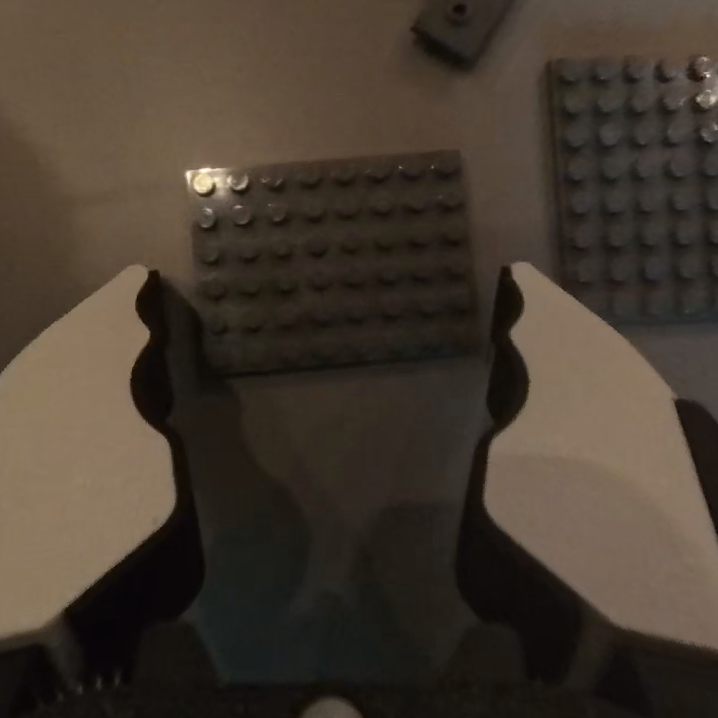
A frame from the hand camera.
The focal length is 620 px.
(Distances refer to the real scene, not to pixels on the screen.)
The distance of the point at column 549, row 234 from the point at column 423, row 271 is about 3.3 cm.
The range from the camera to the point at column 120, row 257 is 14.1 cm.
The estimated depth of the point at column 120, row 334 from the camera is 10.1 cm.
